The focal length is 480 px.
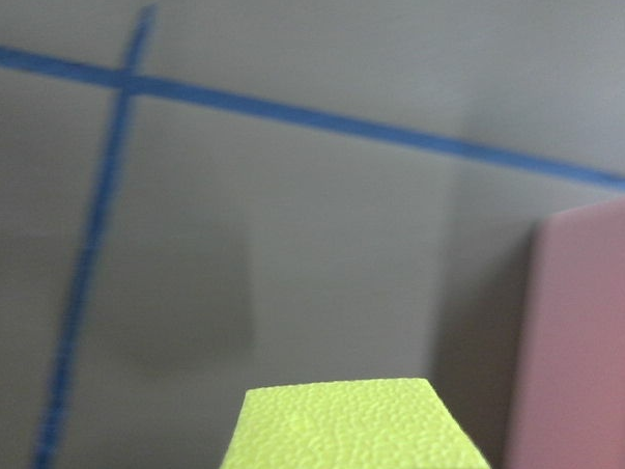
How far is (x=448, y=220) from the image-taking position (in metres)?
0.289

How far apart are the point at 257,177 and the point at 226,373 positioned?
106 mm

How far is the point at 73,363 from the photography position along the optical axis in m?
0.239

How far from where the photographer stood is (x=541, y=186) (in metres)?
0.303

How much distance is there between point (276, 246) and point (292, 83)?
0.092 metres

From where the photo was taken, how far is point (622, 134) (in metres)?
0.322

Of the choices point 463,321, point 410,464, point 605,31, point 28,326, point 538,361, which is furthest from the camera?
point 605,31

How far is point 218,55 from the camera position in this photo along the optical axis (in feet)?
0.860

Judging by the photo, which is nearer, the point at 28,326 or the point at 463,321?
the point at 28,326

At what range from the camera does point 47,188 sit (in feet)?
0.791

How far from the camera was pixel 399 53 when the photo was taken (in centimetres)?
28.7

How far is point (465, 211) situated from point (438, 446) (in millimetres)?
196

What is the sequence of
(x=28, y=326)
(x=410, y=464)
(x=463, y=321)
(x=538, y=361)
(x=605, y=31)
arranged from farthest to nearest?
(x=605, y=31) → (x=463, y=321) → (x=538, y=361) → (x=28, y=326) → (x=410, y=464)

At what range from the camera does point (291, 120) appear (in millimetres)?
270

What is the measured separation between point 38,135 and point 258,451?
0.204 meters

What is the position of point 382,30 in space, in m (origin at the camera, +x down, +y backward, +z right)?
(-0.120, -0.285, 0.042)

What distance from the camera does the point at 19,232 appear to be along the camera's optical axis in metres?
0.237

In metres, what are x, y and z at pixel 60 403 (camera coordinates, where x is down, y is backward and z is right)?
(0.083, -0.238, -0.124)

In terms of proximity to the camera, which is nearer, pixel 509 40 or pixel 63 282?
pixel 63 282

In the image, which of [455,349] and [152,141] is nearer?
[152,141]

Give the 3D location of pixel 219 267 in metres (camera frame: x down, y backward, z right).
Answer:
(0.017, -0.258, -0.050)

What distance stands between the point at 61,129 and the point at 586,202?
310 mm

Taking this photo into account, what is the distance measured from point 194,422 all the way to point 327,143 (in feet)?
0.547
